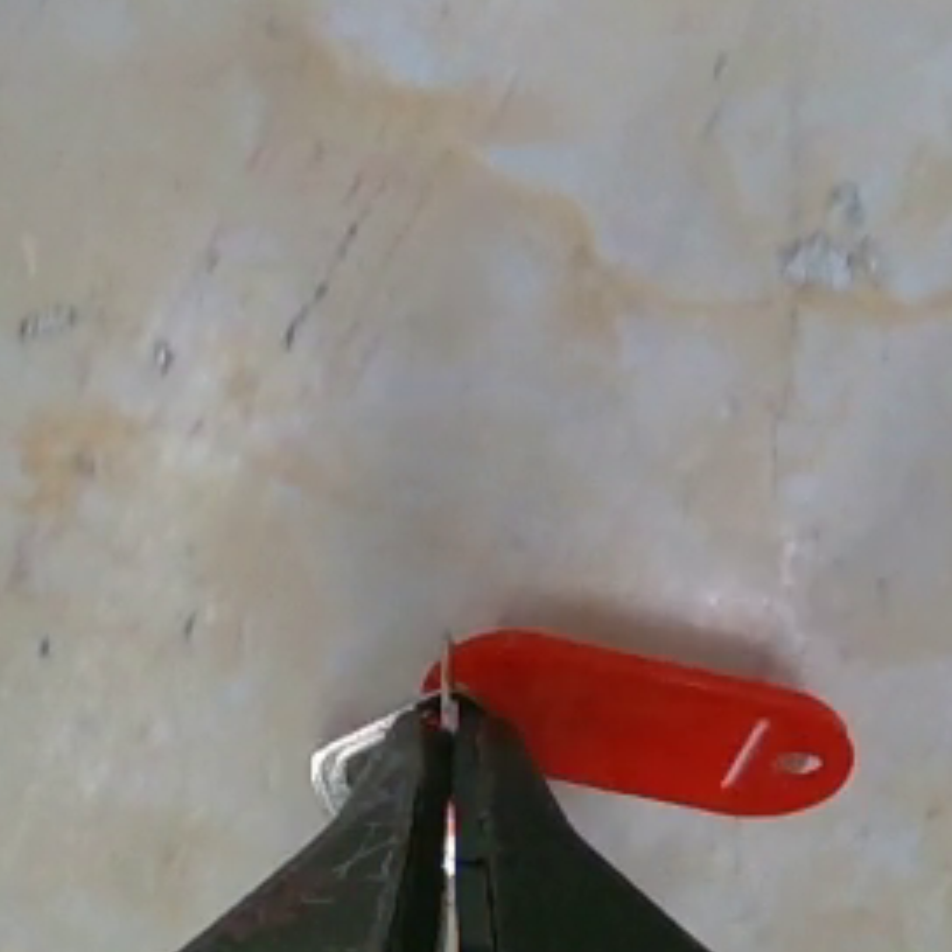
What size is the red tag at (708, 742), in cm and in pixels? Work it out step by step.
Physical span ≈ 4.7 cm
Edges: (452, 685), (848, 773)
Apparent span = √((848 - 452)² + (773 - 685)²) = 406 px
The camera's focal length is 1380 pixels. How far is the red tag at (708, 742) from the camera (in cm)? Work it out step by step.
Depth = focal length · physical span / apparent span = 1380 · 4.7 / 406 = 16.0 cm
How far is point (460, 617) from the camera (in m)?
0.158
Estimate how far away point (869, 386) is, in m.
0.156
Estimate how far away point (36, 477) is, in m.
0.152
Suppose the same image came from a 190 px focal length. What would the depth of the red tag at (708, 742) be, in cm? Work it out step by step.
Depth = focal length · physical span / apparent span = 190 · 4.7 / 406 = 2.2 cm
